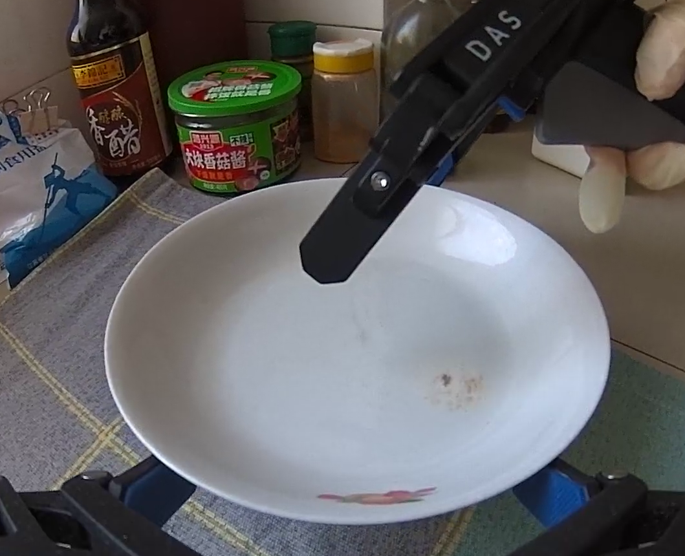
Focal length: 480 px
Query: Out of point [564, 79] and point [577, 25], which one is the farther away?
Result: The more distant is point [564, 79].
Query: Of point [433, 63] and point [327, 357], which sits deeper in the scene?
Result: I think point [327, 357].
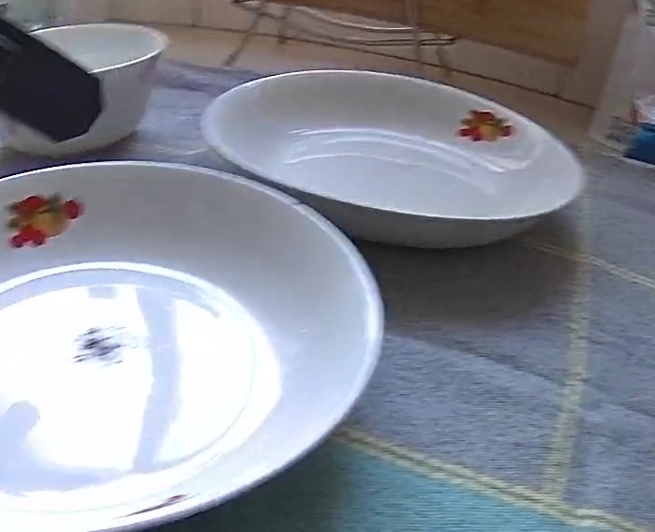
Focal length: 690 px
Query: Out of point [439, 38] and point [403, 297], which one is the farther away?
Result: The more distant is point [439, 38].
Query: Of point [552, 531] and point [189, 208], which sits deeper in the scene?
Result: I think point [189, 208].
